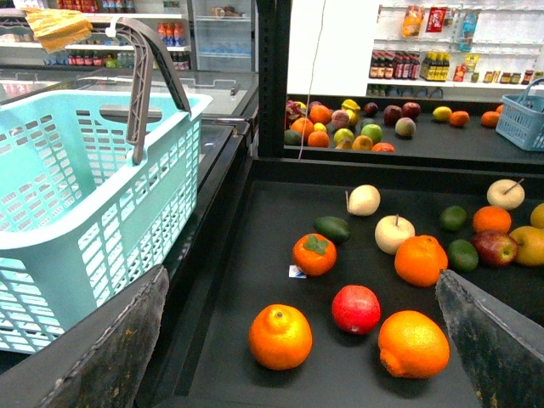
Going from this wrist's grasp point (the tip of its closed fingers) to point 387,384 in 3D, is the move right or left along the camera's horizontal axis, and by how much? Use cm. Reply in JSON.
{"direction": "right", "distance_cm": 16.0}

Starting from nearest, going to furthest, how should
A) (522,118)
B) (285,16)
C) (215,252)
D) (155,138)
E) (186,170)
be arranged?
(155,138), (186,170), (215,252), (285,16), (522,118)

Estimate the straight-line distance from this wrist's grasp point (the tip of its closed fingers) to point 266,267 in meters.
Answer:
0.611

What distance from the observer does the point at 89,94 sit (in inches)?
21.54

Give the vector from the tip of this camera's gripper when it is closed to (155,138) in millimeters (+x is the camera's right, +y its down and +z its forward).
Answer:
(-125, -90, 236)

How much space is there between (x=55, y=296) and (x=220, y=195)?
445 millimetres

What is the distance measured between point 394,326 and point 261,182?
0.628m

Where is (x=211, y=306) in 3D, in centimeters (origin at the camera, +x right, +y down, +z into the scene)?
(-10.5, 17.2, 58.7)

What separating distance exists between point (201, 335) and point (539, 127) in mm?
1441

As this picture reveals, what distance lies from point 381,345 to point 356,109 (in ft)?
4.422

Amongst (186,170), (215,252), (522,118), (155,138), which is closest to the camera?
(155,138)

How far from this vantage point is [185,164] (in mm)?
445

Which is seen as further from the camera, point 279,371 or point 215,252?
point 215,252

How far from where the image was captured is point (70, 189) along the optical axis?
55.9 centimetres

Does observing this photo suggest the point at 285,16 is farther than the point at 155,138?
Yes

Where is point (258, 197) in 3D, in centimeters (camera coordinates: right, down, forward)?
(-3.6, -2.7, 95.1)

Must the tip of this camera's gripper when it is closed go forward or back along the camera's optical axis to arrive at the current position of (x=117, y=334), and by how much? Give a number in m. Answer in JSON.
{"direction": "back", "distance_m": 0.028}

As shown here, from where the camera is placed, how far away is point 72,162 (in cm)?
55.8

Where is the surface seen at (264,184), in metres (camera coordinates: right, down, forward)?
(-0.021, -0.070, 1.022)

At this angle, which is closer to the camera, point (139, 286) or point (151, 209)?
point (139, 286)

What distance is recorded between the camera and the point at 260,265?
0.709m

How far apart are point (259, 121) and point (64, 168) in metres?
0.577

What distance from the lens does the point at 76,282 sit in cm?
27.6

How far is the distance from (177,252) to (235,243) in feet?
0.903

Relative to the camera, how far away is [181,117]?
387 millimetres

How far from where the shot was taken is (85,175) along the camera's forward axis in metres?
0.587

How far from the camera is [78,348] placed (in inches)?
2.57
